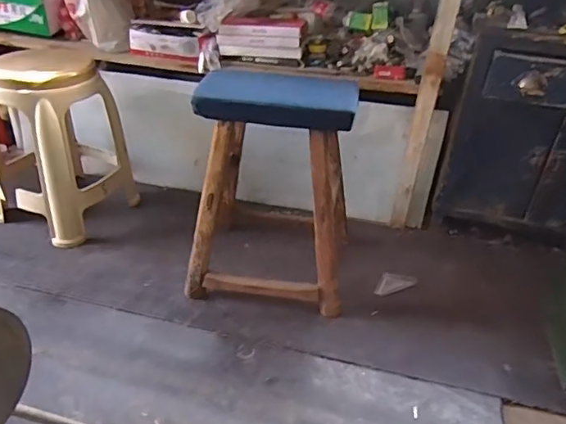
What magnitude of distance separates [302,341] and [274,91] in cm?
52.1

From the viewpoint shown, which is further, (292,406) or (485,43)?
(485,43)

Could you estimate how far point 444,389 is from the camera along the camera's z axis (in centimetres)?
103.2

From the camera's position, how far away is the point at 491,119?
130.6cm

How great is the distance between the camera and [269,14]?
56.05 inches

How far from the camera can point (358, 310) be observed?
1205mm

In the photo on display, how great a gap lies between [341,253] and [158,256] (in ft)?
1.537

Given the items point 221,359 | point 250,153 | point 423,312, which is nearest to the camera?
point 221,359

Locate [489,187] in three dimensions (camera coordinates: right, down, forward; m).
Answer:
(0.534, -0.058, 1.409)

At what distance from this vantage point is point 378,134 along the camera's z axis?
1.399 meters

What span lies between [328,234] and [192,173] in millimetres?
564

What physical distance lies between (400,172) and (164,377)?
2.618 ft

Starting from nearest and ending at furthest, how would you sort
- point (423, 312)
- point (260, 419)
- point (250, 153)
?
point (260, 419) → point (423, 312) → point (250, 153)

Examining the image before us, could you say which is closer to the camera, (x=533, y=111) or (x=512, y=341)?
(x=512, y=341)

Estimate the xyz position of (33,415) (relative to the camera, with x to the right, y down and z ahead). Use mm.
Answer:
(-291, 237, 576)

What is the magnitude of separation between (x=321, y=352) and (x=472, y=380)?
30.6 centimetres

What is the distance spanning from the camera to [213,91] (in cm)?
105.3

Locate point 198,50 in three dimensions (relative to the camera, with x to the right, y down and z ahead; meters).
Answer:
(-0.214, -0.403, 1.355)

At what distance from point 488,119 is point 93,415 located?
3.582ft

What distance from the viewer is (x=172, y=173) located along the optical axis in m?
1.525

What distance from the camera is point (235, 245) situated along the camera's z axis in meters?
1.358

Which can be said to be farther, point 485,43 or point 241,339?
point 485,43

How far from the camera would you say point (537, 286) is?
4.023ft
